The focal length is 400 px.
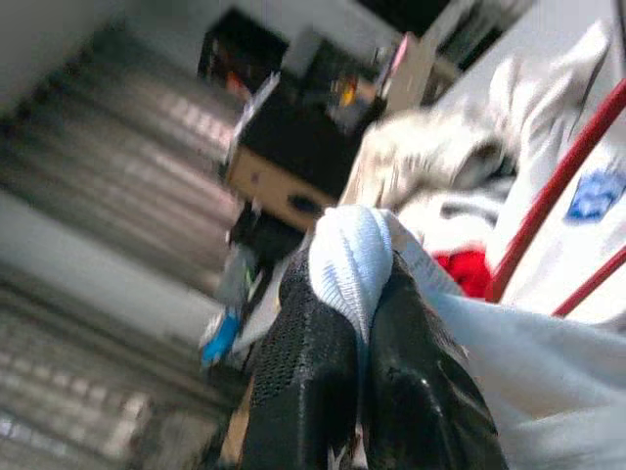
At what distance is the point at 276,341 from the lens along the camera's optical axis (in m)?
0.07

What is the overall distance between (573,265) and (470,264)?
0.266 ft

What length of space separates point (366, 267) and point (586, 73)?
1.477 ft

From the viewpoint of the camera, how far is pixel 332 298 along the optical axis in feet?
0.22

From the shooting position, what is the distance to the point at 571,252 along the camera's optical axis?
0.27 meters

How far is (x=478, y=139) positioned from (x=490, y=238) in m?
0.11

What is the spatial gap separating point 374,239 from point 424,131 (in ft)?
1.28

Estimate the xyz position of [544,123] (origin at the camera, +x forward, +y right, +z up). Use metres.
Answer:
(0.368, 0.212, 0.103)

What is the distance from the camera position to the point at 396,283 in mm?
73

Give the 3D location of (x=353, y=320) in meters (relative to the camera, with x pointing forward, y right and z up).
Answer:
(0.065, 0.006, -0.014)

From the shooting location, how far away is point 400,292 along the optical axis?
0.07 metres

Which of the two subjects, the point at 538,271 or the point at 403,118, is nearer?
the point at 538,271

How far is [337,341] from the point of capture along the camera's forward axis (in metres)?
0.06

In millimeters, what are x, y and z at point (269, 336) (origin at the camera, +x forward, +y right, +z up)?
(68, -8, -17)

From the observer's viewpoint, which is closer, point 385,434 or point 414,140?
point 385,434

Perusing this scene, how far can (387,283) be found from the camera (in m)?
0.07

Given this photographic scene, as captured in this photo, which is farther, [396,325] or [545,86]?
[545,86]

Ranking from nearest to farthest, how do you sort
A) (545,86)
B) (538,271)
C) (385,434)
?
1. (385,434)
2. (538,271)
3. (545,86)

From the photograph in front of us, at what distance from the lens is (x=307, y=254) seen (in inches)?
3.10

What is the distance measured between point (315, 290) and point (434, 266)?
5.0cm

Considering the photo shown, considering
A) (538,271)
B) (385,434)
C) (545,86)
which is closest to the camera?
(385,434)

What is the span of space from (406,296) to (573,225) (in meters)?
0.27

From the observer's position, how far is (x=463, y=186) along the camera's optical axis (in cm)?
39.9
